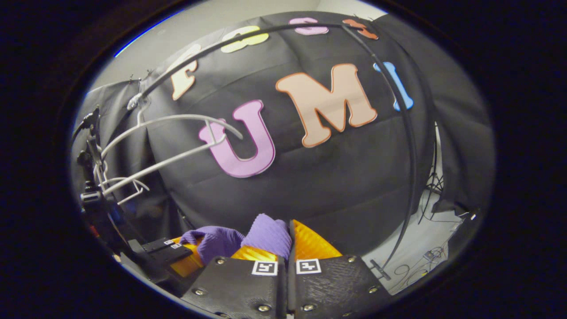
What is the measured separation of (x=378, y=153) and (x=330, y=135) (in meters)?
0.235

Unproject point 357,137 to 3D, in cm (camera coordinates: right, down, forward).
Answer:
(28.0, -11.1, 48.6)

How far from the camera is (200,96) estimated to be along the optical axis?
460 mm

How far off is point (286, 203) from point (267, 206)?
3.18 inches

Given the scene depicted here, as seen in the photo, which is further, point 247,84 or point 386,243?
point 386,243

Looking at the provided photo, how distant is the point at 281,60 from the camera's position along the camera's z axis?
0.412 meters

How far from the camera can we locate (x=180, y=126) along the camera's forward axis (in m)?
0.470

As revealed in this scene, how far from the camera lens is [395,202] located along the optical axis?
54.7 cm

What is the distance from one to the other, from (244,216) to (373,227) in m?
0.679

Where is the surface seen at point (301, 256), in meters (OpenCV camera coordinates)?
(0.012, 0.072, 0.077)

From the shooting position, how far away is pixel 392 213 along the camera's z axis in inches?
22.28

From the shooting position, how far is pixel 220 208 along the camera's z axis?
572 mm

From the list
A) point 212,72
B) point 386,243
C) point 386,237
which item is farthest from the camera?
point 386,243

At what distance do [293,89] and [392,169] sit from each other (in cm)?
56.1

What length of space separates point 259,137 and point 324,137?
0.233m

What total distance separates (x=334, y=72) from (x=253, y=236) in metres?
0.588

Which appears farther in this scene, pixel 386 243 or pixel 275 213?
pixel 386 243

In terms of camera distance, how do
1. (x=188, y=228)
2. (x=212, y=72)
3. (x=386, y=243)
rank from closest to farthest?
(x=212, y=72)
(x=188, y=228)
(x=386, y=243)

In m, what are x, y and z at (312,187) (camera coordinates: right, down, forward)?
(0.111, 0.109, 0.543)

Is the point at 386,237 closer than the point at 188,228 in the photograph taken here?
No

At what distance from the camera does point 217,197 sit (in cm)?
56.5

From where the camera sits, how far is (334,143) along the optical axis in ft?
1.631

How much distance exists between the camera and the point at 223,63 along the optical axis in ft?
1.380
